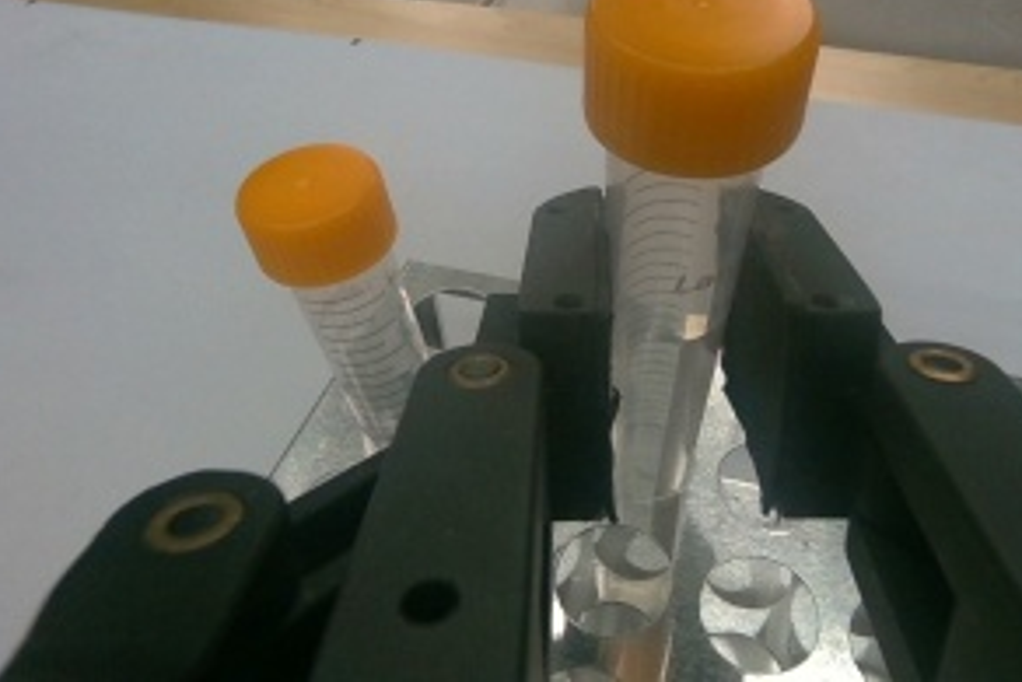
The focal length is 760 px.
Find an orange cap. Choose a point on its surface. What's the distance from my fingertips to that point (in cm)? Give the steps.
Where the fingertips would meet: pixel (672, 306), depth ~ 11.2 cm
Orange cap: pixel (701, 22), depth ~ 6.2 cm
Ahead = object depth - fingertip depth = 6.2 - 11.2 = -5.0 cm
Right of the fingertips ~ -0.1 cm
Down from the fingertips ~ -2.6 cm
Total distance = sqrt(ahead**2 + right**2 + down**2) = sqrt((-5.0)**2 + (-0.1)**2 + (-2.6)**2) = 5.6 cm
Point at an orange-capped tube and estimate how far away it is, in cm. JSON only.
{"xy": [316, 215], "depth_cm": 10.4}
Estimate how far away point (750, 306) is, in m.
0.086
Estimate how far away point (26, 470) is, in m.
0.214
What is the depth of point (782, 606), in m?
0.118
